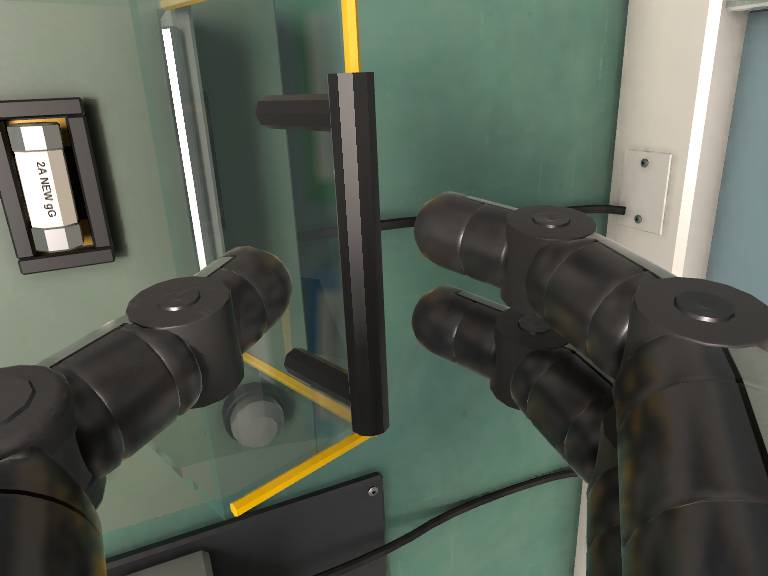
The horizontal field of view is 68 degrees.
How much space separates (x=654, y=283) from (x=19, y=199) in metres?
0.281

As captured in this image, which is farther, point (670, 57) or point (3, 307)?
point (670, 57)

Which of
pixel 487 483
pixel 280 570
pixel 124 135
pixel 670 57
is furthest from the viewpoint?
pixel 487 483

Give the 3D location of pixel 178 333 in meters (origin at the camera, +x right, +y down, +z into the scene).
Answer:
(-0.035, 0.008, 0.097)

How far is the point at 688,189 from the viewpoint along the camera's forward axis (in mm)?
468

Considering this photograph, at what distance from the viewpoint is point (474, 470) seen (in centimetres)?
58.6

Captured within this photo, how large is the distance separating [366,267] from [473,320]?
0.088 feet

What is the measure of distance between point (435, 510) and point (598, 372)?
0.525 m

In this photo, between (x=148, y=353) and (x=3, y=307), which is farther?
(x=3, y=307)

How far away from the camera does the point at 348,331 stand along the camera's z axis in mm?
136

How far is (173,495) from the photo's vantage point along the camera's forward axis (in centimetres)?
35.5

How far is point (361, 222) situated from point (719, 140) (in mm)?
449

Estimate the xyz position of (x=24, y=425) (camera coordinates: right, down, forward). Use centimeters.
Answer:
(-4.7, 1.8, 7.4)

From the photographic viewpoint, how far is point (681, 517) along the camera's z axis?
49 mm

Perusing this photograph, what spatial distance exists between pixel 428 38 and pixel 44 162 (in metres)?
0.287

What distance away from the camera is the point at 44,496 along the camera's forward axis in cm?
6.6

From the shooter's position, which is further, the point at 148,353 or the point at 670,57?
the point at 670,57

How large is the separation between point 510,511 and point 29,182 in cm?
56.2

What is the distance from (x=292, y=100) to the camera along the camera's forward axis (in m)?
0.131

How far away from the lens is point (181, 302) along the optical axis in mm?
101

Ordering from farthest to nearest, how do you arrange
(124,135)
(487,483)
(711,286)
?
(487,483) > (124,135) > (711,286)

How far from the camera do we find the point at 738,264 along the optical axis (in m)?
0.474

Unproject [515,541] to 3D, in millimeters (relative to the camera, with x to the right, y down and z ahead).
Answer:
(150, 289, 648)
